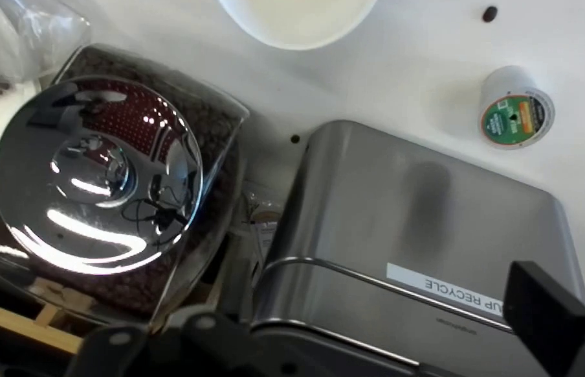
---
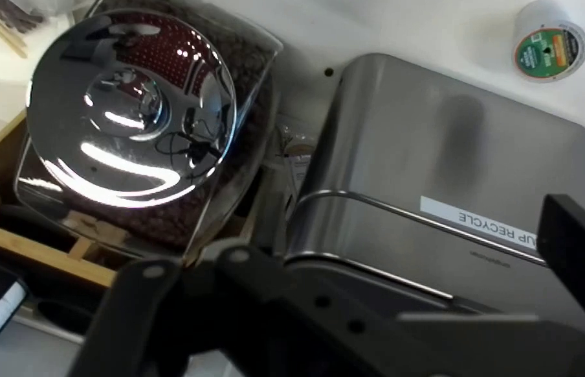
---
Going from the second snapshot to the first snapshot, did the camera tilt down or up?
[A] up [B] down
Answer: [A] up
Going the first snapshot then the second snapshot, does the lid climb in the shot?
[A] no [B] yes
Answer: [B] yes
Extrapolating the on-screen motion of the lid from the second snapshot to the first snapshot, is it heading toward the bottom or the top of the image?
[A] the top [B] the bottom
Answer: [B] the bottom
